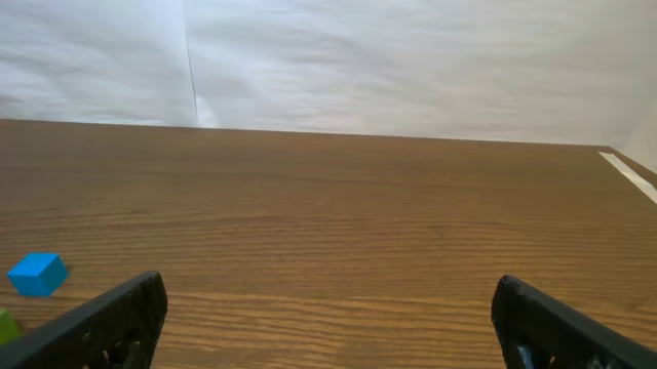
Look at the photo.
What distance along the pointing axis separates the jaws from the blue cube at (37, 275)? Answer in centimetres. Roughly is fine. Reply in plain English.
Ignoring sideways offset, the blue cube at (37, 275) is ahead of the fingertips along the gripper's axis by 14 cm.
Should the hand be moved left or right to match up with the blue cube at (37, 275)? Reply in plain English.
For alignment with the blue cube at (37, 275), the direction of travel is left.
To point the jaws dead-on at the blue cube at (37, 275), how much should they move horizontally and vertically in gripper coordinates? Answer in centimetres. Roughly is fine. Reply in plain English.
To center the blue cube at (37, 275) on the tool axis, the gripper moves 25 cm to the left and 13 cm down.
